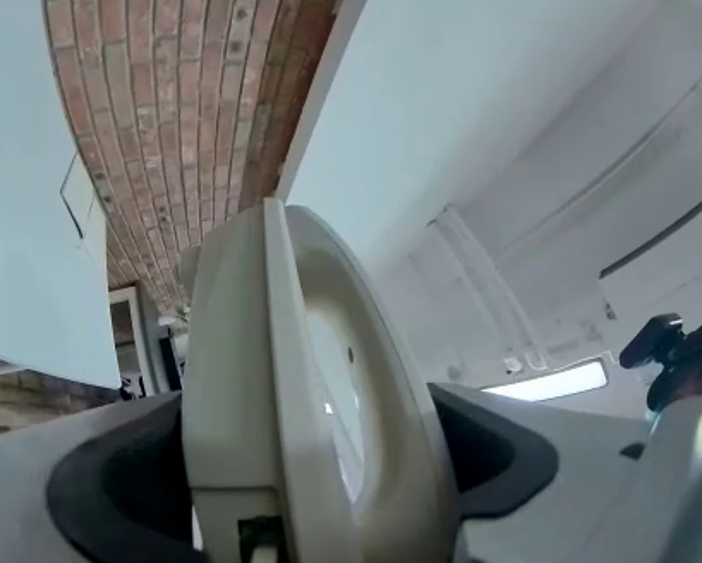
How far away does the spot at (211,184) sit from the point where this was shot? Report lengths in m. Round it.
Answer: Looks like 0.8 meters.
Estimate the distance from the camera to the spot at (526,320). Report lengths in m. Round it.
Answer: Estimated at 1.7 meters.
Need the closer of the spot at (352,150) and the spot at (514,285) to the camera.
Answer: Looks like the spot at (352,150).
